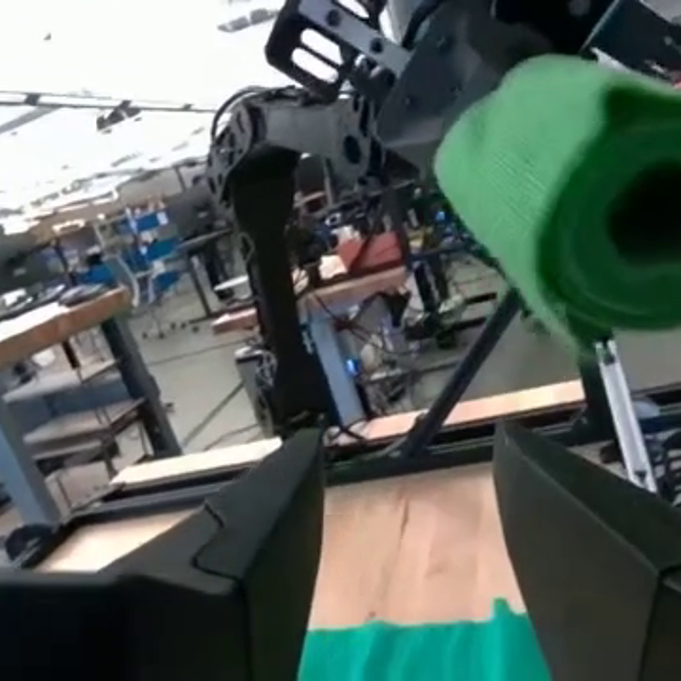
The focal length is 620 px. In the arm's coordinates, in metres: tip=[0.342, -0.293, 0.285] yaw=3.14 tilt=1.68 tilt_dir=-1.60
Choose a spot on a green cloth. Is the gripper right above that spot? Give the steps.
Green cloth: pixel (477, 651)
Going straight down, the gripper lands: below the image
Offset right in the image ≈ 0.001 m
Offset up in the image ≈ 0.275 m
Image right, in the arm's axes = (cos(yaw), sin(yaw)) = (cos(3.14), sin(3.14)) = (-1.000, 0.002)
Image up, in the arm's axes = (-sin(yaw), cos(yaw)) = (-0.002, -1.000)
Move = offset right * image right + offset up * image up = 0.001 * (-1.000, 0.002) + 0.275 * (-0.002, -1.000) = (-0.002, -0.275) m
Target = tip + move = (0.342, -0.293) + (-0.002, -0.275) = (0.340, -0.568) m
Distance to move = sqrt((-0.002)^2 + (-0.275)^2) = 0.275 m
Lined up (within 0.02 m)? 0.275 >= 0.02, so no
